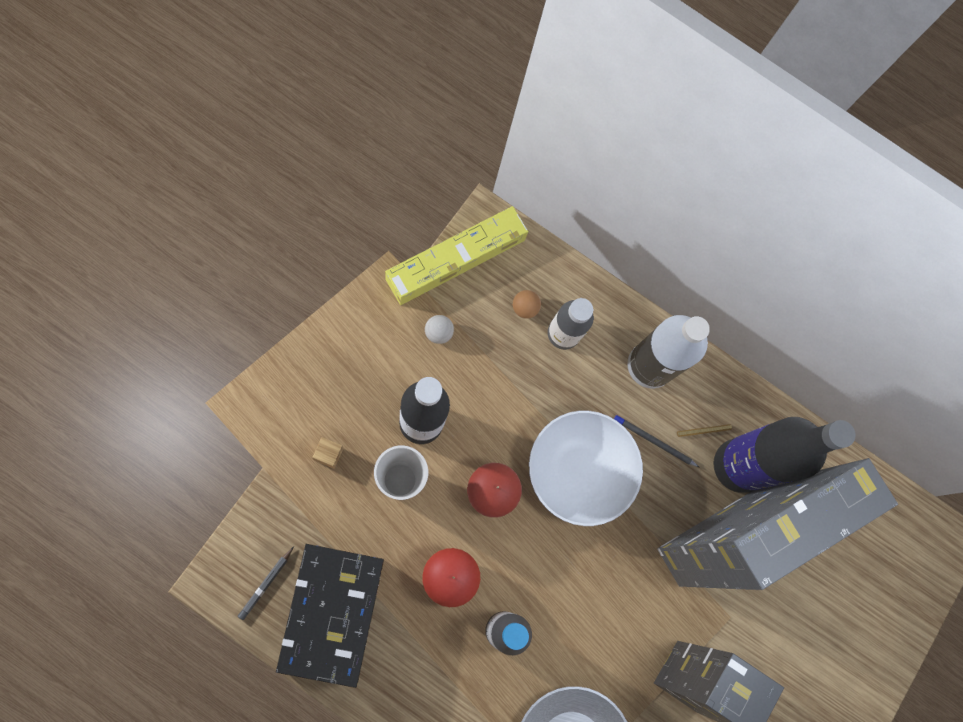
Please report the distance between the lens and the pencil at pixel (264,585). Use centimeters. Roughly is fine. Tell me briefly. Somewhere near 119 centimetres.
Can you tell how far the bowl at pixel (586,468) is from the camera in centimeters? Roughly is fine. Tell me briefly. Around 127 centimetres.
How far into the scene is the bottle at pixel (778,453), counting from the camera in centimeters? Roughly is fine. Tell me briefly. 110 centimetres from the camera.
